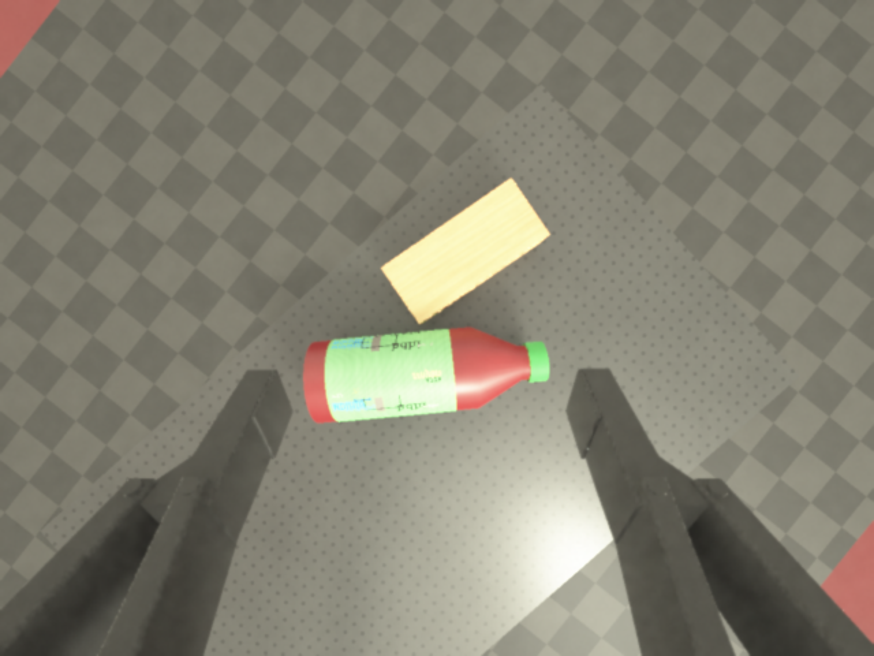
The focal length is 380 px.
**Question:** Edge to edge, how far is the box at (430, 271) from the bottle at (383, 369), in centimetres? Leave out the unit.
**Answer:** 0.6

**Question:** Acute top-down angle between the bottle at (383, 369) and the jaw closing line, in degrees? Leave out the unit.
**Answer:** 5

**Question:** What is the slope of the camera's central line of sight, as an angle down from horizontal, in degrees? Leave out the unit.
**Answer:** 90

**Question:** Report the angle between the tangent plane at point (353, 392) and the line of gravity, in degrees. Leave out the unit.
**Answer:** 78

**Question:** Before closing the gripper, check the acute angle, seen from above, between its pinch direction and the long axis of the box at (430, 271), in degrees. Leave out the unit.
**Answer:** 34

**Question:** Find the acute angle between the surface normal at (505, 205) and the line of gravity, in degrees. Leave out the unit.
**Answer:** 0

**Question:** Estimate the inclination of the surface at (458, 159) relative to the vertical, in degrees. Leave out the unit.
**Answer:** 88

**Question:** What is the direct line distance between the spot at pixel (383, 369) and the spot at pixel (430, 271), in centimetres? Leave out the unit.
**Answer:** 8.4

